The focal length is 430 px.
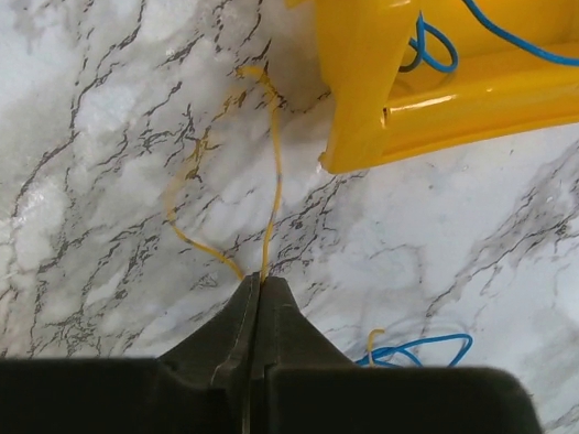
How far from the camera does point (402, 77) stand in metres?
0.124

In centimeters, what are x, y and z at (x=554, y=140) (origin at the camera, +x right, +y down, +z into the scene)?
(11.0, -3.2, 18.0)

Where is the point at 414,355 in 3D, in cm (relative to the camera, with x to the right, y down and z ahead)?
(5.9, 6.5, 20.1)

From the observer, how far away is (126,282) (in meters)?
0.162

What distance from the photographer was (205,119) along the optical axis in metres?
0.149

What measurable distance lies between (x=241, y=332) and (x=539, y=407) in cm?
21.7

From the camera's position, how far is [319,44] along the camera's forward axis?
0.143m

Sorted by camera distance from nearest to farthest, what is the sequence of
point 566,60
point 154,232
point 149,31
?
point 566,60 < point 149,31 < point 154,232

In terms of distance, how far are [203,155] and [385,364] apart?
4.88 inches

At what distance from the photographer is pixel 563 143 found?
0.181 metres

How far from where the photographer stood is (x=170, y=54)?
0.461 feet

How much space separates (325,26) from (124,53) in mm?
64

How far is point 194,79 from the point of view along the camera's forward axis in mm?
145

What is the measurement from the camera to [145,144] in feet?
0.485

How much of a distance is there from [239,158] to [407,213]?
0.237ft

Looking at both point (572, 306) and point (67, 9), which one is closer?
point (67, 9)

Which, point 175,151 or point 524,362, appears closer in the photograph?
point 175,151

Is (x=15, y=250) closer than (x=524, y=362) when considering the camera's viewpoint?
Yes

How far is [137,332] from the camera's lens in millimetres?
169

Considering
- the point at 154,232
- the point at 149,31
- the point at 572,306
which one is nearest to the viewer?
the point at 149,31

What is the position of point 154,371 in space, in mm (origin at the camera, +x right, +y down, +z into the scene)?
(-12, 14, 37)

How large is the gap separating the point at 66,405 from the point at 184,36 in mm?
132

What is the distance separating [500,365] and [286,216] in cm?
14.0
